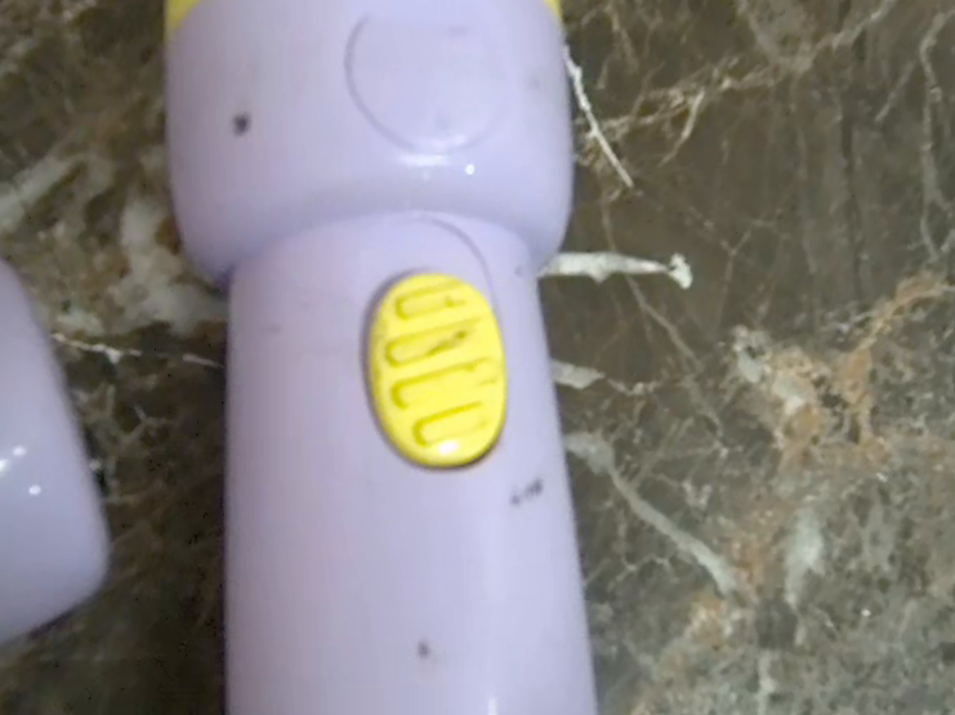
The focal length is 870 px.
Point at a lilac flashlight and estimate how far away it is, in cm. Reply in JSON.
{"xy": [411, 442], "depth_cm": 7.6}
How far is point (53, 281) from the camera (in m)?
0.109
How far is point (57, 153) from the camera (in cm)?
11.3
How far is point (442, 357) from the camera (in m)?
0.078
